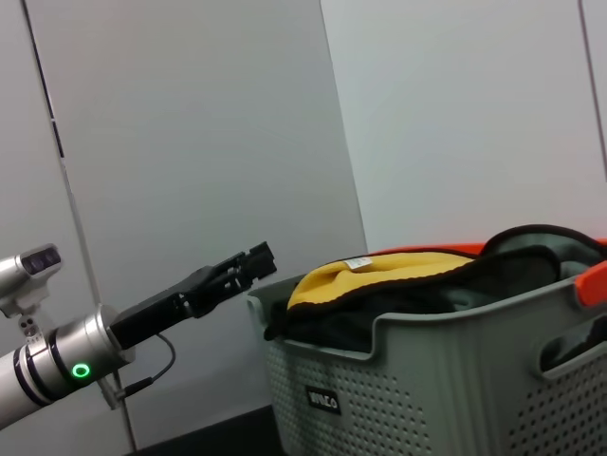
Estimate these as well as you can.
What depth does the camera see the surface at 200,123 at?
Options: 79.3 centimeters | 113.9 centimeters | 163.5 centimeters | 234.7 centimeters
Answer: 79.3 centimeters
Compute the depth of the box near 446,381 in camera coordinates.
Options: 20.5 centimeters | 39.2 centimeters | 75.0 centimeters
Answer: 39.2 centimeters
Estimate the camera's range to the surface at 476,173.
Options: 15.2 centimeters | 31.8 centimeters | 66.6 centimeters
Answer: 66.6 centimeters
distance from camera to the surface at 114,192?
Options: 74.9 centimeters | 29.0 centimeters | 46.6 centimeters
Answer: 74.9 centimeters
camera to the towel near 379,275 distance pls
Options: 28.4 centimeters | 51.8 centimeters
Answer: 51.8 centimeters
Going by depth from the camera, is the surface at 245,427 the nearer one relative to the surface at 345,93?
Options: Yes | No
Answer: Yes
